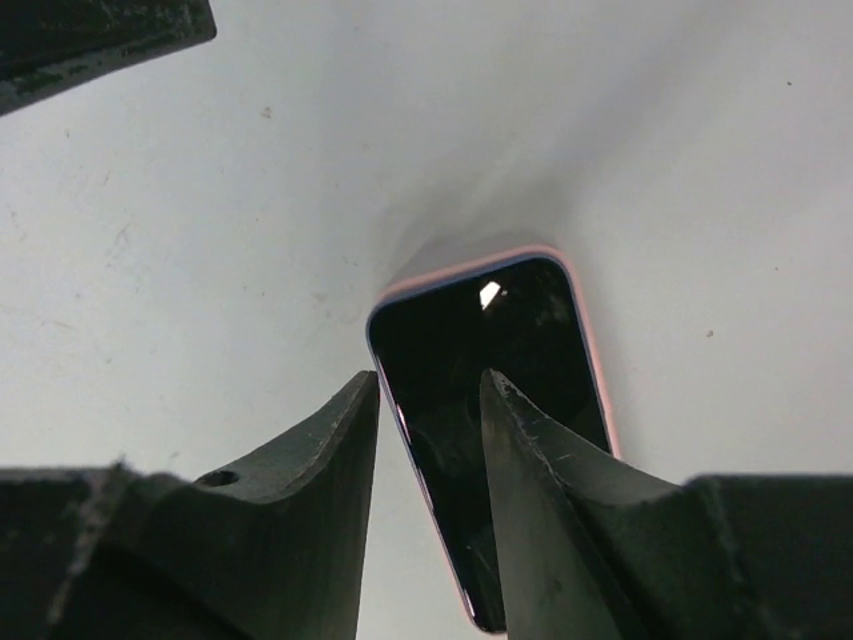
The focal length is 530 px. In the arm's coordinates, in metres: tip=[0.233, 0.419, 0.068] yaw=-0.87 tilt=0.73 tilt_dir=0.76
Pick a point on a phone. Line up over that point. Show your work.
Phone: pixel (504, 312)
Spot straight below the gripper: (432, 350)
Gap right in the image ~ 0.024 m
Gap up in the image ~ 0.013 m
Image right, in the arm's axes = (cos(yaw), sin(yaw)) = (cos(-0.87), sin(-0.87)) = (0.645, -0.764)
Image up, in the arm's axes = (-sin(yaw), cos(yaw)) = (0.764, 0.645)
Move = gap right * image right + gap up * image up = 0.024 * (0.645, -0.764) + 0.013 * (0.764, 0.645) = (0.025, -0.010) m
New position = tip + move = (0.233, 0.419) + (0.025, -0.010) = (0.258, 0.409) m
Distance to move = sqrt(0.025**2 + (-0.010)**2) = 0.027 m
Already lined up (within 0.02 m)? 0.027 >= 0.02, so no
